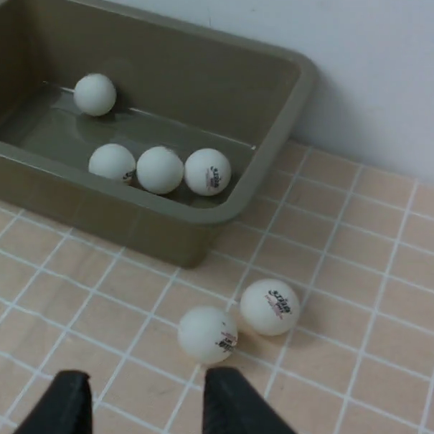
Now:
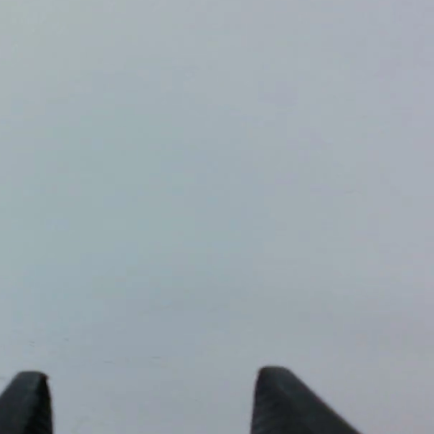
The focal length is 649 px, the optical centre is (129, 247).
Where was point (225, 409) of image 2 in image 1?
out of view
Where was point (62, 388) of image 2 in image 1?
out of view
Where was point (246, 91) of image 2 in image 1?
out of view
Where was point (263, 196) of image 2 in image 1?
out of view
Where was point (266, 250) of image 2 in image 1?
out of view
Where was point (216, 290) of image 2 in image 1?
out of view
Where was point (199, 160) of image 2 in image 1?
out of view
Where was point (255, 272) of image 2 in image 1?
out of view
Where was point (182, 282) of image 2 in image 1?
out of view
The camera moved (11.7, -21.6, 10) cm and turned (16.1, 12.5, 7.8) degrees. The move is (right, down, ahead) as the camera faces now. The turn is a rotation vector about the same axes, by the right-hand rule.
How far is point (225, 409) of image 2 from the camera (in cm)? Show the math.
Match in image 1: out of view, so can't triangulate
Estimated depth ≈ 37.7 cm
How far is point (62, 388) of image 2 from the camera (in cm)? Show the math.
Match in image 1: out of view, so can't triangulate
Estimated depth ≈ 40.6 cm
